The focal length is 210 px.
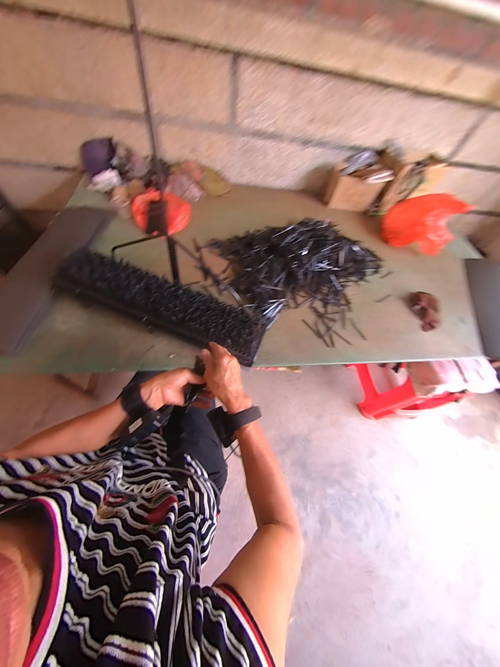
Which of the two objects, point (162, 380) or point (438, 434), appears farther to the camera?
point (438, 434)

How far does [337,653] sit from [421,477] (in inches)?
28.50

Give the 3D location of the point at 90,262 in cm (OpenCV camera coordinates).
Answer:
(-43.7, -19.4, 58.5)

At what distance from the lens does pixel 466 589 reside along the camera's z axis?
0.849 m

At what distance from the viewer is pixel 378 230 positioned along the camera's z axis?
1.126 meters

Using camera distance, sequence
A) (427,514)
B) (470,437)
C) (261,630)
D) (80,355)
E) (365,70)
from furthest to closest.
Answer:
(470,437)
(427,514)
(365,70)
(80,355)
(261,630)

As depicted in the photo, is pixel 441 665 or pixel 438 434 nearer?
pixel 441 665

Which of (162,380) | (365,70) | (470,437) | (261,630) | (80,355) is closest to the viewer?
(261,630)

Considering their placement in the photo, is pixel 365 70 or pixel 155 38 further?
pixel 365 70

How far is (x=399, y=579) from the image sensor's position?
2.676ft

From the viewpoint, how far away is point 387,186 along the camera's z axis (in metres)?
1.036

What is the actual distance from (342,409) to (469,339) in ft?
2.012

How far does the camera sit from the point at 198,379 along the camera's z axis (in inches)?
16.62

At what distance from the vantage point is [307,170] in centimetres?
113.0

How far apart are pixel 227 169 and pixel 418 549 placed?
1957 mm

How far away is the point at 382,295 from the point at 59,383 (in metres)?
1.448

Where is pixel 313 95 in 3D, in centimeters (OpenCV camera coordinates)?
(27.2, -101.4, 91.0)

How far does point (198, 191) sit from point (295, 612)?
171.4cm

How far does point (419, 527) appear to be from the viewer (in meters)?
0.945

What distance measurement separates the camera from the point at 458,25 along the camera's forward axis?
2.732ft

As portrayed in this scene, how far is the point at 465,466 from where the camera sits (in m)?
1.044

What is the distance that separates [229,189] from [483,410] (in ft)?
6.026

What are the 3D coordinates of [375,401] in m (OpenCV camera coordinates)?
(0.633, 0.347, 1.081)
